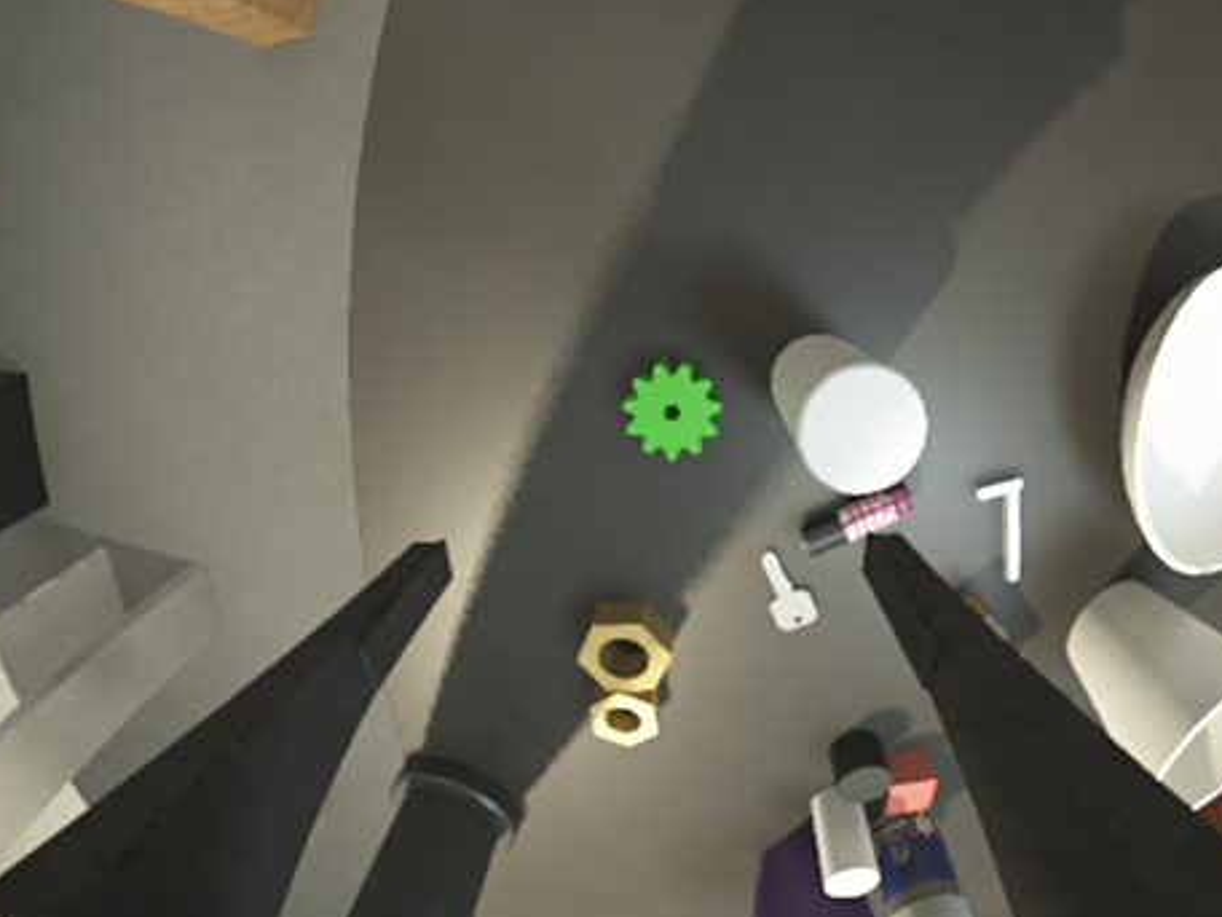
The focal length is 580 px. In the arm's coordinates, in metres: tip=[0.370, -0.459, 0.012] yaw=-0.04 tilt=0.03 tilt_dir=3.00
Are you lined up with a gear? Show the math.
Gear: pixel (673, 424)
Going straight down, the gripper lands at: (676, 431)
Error right in the image ≈ -0.001 m
Error up in the image ≈ 0.003 m
Image right, in the arm's axes = (cos(yaw), sin(yaw)) = (cos(-0.04), sin(-0.04)) = (0.999, -0.040)
Image up, in the arm's axes = (-sin(yaw), cos(yaw)) = (0.040, 0.999)
Move = error right · image right + error up · image up = -0.001 · (0.999, -0.040) + 0.003 · (0.040, 0.999) = (-0.001, 0.003) m
New position = tip + move = (0.370, -0.459) + (-0.001, 0.003) = (0.369, -0.456) m
Distance to move = √((-0.001)² + 0.003²) = 0.003 m
Lined up (within 0.02 m)? 0.003 < 0.02, so yes
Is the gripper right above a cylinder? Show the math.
Cylinder: pixel (848, 414)
Going straight down, the gripper lands at: (676, 431)
Error right in the image ≈ 0.052 m
Error up in the image ≈ 0.022 m
Image right, in the arm's axes = (cos(yaw), sin(yaw)) = (cos(-0.04), sin(-0.04)) = (0.999, -0.040)
Image up, in the arm's axes = (-sin(yaw), cos(yaw)) = (0.040, 0.999)
Move = error right · image right + error up · image up = 0.052 · (0.999, -0.040) + 0.022 · (0.040, 0.999) = (0.053, 0.020) m
New position = tip + move = (0.370, -0.459) + (0.053, 0.020) = (0.423, -0.439) m
Distance to move = √(0.053² + 0.020²) = 0.057 m
Lined up (within 0.02 m)? 0.057 ≥ 0.02, so no
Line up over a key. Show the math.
Key: pixel (786, 596)
Going straight down, the gripper lands at: (676, 431)
Error right in the image ≈ 0.047 m
Error up in the image ≈ -0.082 m
Image right, in the arm's axes = (cos(yaw), sin(yaw)) = (cos(-0.04), sin(-0.04)) = (0.999, -0.040)
Image up, in the arm's axes = (-sin(yaw), cos(yaw)) = (0.040, 0.999)
Move = error right · image right + error up · image up = 0.047 · (0.999, -0.040) + (-0.082) · (0.040, 0.999) = (0.044, -0.084) m
New position = tip + move = (0.370, -0.459) + (0.044, -0.084) = (0.414, -0.543) m
Distance to move = √(0.044² + (-0.084)²) = 0.095 m
Already lined up (within 0.02 m)? 0.095 ≥ 0.02, so no
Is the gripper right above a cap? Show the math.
Cap: pixel (858, 765)
Going straight down, the gripper lands at: (676, 431)
Error right in the image ≈ 0.090 m
Error up in the image ≈ -0.178 m
Image right, in the arm's axes = (cos(yaw), sin(yaw)) = (cos(-0.04), sin(-0.04)) = (0.999, -0.040)
Image up, in the arm's axes = (-sin(yaw), cos(yaw)) = (0.040, 0.999)
Move = error right · image right + error up · image up = 0.090 · (0.999, -0.040) + (-0.178) · (0.040, 0.999) = (0.083, -0.181) m
New position = tip + move = (0.370, -0.459) + (0.083, -0.181) = (0.453, -0.640) m
Distance to move = √(0.083² + (-0.181)²) = 0.199 m
Lined up (within 0.02 m)? 0.199 ≥ 0.02, so no
